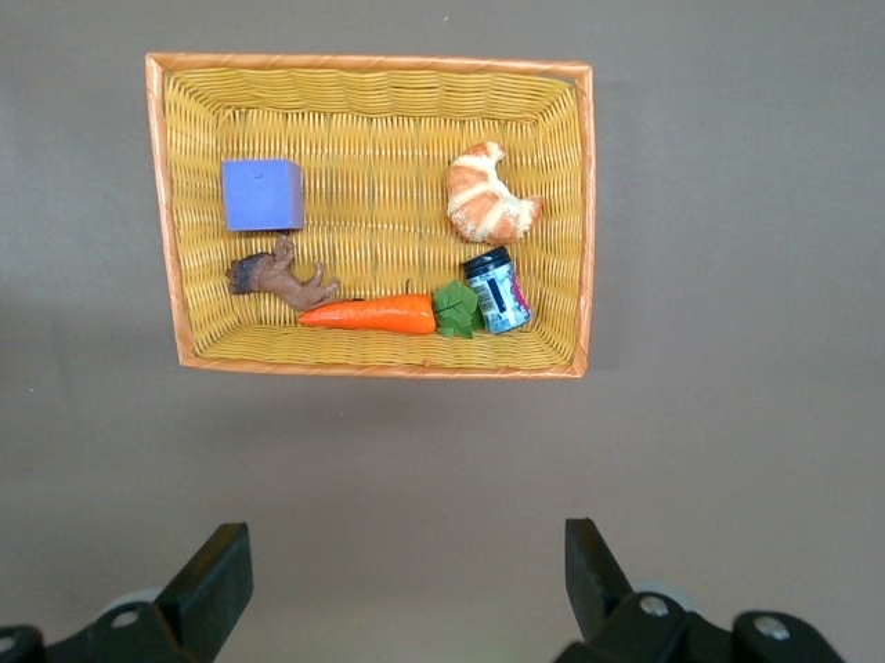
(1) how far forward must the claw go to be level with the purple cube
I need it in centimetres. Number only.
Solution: 33.9
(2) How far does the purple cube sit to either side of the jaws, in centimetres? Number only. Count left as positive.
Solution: 15.1
